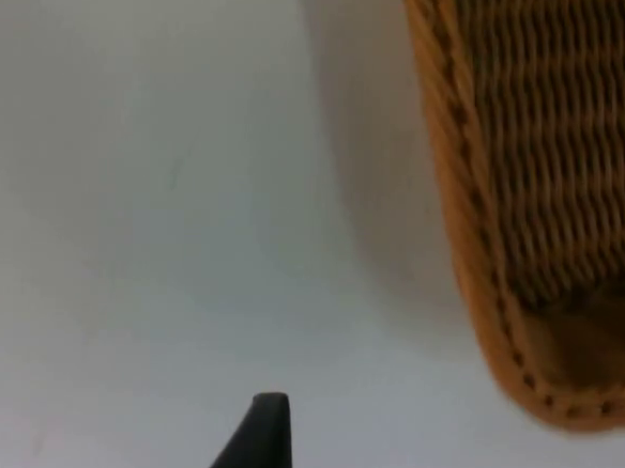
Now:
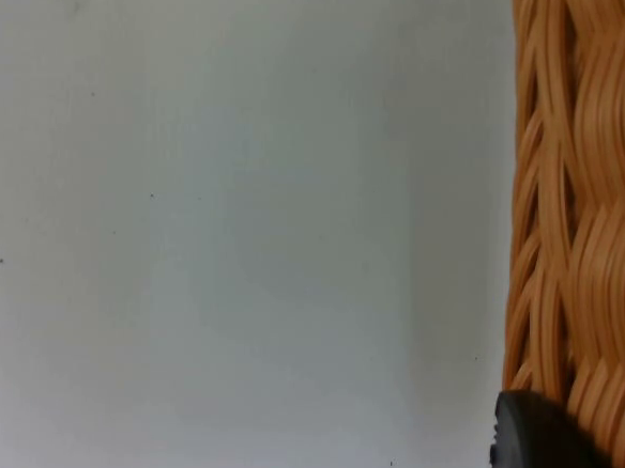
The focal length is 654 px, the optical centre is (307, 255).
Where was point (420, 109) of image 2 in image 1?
[428, 397]
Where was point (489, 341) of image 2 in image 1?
out of view
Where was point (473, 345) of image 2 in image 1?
out of view
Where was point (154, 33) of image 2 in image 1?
[119, 423]
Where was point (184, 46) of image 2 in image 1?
[152, 424]
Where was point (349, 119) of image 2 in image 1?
[346, 435]
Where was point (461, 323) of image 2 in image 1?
out of view
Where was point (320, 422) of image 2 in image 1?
out of view
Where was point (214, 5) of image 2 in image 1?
[174, 372]
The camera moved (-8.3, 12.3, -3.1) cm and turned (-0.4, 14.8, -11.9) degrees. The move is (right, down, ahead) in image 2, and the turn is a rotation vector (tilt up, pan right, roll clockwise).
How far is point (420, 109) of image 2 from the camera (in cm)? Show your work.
Match in image 1: (428, 397)
Lens distortion: small
With the camera's turn undone = (428, 397) rotated by (0.4, -14.8, 11.9) degrees = (228, 395)
Parallax in y = 395 - 109 = 286 px
Pixels from centre = 395 - 255 = 140 px
Depth = (focal length * move down - pixels from centre * move ahead) / parallax = (654 * 12.3 - 140 * (-3.1)) / 286 = (8044.2 - (-434)) / 286 = 8478.2 / 286 = 29.6 cm
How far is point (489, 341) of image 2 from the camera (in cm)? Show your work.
Match in image 1: out of view, so can't triangulate
Estimated depth ≈ 31.8 cm
